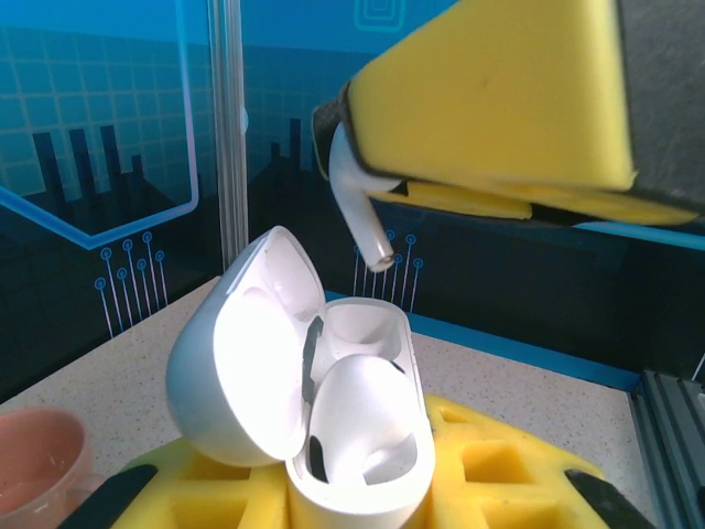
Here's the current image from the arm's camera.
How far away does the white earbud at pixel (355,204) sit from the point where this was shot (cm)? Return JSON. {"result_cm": 8.6}
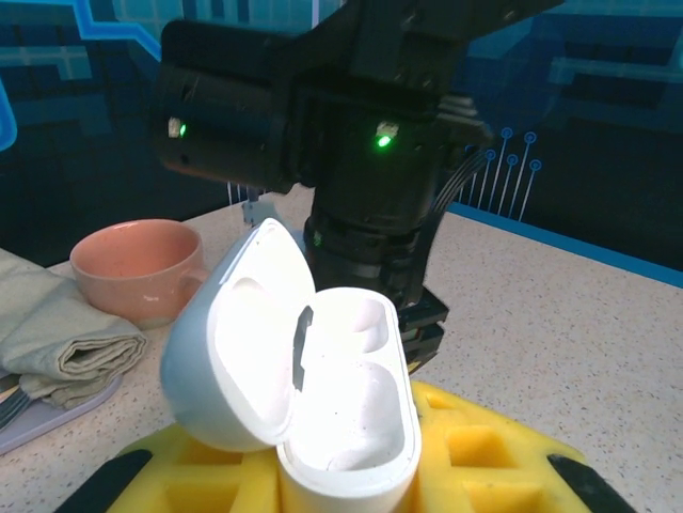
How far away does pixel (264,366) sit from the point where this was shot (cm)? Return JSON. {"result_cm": 6.0}
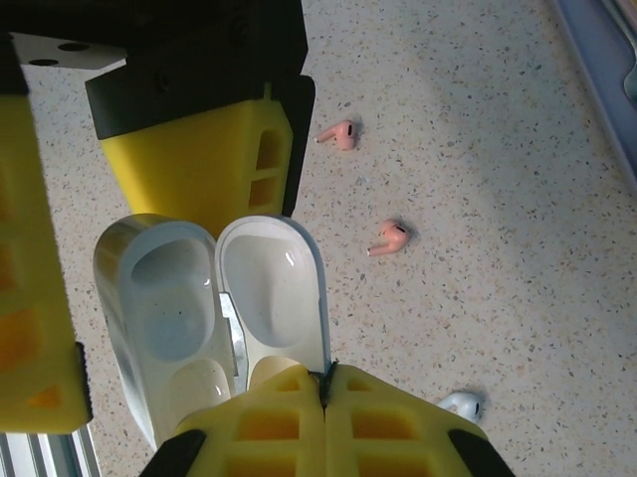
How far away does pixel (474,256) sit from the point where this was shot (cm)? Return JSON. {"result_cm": 27.5}
